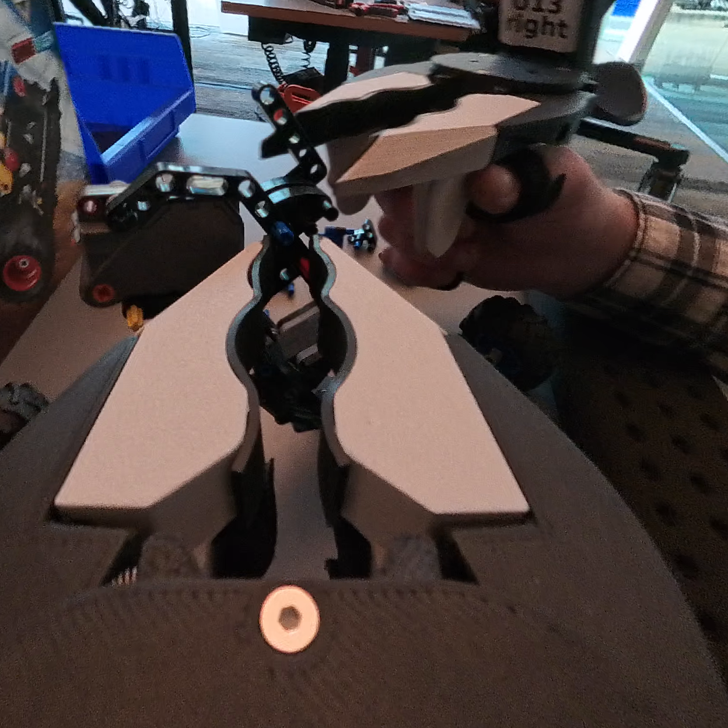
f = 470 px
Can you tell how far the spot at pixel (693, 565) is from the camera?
approx. 9.2 inches
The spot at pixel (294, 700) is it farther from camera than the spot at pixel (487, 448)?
no
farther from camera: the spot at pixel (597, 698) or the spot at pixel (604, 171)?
the spot at pixel (604, 171)
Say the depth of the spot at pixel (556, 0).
approx. 8.1 inches
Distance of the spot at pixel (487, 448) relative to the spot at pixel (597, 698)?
approx. 1.2 inches
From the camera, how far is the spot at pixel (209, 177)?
approx. 4.8 inches
